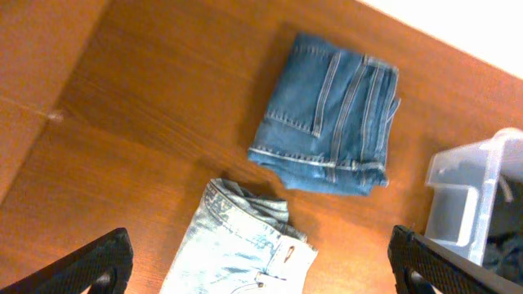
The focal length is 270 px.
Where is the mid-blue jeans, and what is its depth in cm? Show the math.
Position in the image: (332, 114)
Opposite edges: (308, 190), (361, 54)
Span in pixels = √((361 - 308)² + (190 - 54)²) = 146 px
Actual span ≈ 24.2 cm
Distance from the camera = focal length × actual span / span in pixels = 270 × 24.2 / 146 = 44.8 cm
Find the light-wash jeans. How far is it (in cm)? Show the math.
Position in the image: (244, 253)
Opposite edges: (186, 233), (305, 278)
Span in pixels = √((305 - 186)² + (278 - 233)²) = 127 px
Actual span ≈ 19.9 cm
Distance from the camera = focal length × actual span / span in pixels = 270 × 19.9 / 127 = 42.3 cm
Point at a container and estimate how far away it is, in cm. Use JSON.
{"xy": [473, 188], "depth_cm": 38.9}
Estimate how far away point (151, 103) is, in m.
0.430
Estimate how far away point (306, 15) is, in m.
0.503
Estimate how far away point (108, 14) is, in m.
0.435
